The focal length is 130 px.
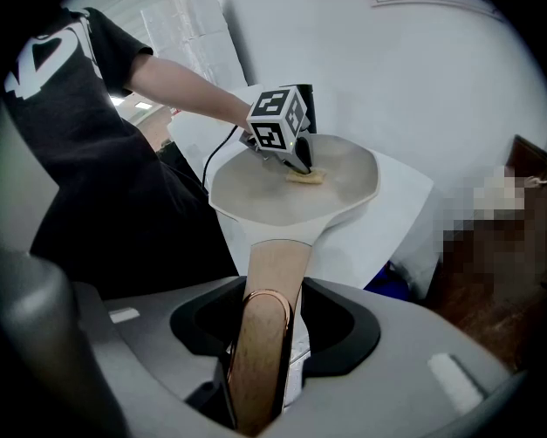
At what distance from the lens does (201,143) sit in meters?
0.579

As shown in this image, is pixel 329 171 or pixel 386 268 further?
pixel 386 268

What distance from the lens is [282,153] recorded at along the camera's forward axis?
23.6 centimetres

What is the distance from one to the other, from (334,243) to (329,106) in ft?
1.419

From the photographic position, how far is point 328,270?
0.549ft

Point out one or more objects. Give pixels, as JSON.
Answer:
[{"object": "handle", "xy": [275, 275]}]

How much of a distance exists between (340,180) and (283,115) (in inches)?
6.23

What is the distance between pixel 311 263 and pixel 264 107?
0.777 feet

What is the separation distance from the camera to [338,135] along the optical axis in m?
0.373

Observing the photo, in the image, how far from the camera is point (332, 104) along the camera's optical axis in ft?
1.018

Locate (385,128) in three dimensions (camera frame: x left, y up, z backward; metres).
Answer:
(-0.277, 0.224, -0.226)

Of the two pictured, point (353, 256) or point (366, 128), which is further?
point (366, 128)

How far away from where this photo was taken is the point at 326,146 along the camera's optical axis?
0.259 m

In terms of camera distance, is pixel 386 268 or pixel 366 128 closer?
pixel 366 128

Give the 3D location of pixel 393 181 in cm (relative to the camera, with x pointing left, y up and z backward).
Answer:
(-25.1, 7.9, -21.3)

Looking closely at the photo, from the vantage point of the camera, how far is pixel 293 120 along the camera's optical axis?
0.550 ft

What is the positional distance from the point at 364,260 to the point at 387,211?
4.02 inches

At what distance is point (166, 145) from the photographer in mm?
1063
